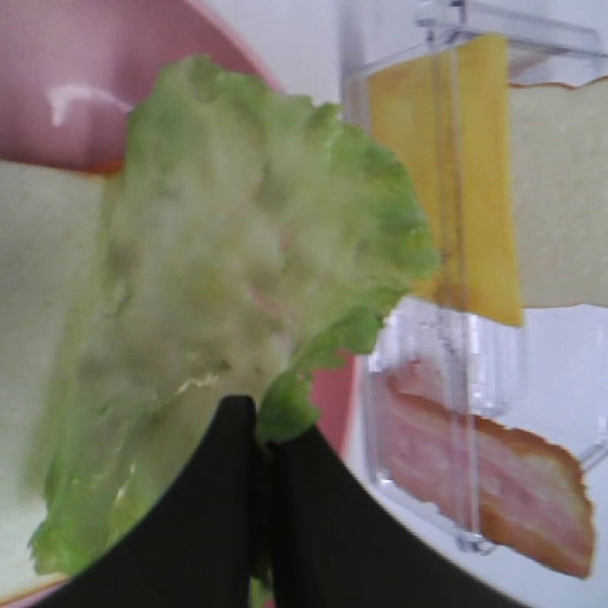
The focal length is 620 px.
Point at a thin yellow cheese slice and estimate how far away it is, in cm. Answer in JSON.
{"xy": [438, 108], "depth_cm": 20.4}
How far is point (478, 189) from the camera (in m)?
0.194
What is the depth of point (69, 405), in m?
0.147
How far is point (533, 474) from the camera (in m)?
0.199
